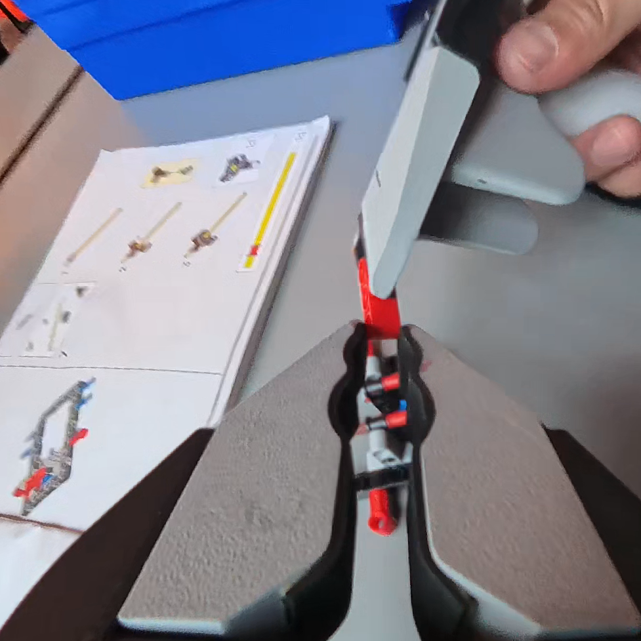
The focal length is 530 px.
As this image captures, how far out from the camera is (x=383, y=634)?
0.169m

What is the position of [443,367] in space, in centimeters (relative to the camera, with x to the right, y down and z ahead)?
(2.7, 1.1, 11.0)

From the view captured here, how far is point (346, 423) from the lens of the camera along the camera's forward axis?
0.108 m

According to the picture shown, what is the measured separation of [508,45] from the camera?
15.4 centimetres

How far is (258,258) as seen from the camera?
0.299 m

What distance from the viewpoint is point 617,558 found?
64 millimetres

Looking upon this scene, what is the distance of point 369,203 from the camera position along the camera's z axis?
0.148 metres

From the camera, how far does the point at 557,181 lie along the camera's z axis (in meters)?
0.149

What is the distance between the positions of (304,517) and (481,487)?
0.091 feet

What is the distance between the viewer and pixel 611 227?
218 mm

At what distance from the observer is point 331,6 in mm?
360

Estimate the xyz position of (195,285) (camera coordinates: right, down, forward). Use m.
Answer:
(-0.067, -0.017, 0.311)

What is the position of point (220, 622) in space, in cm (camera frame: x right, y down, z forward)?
(-1.2, 3.7, 6.2)
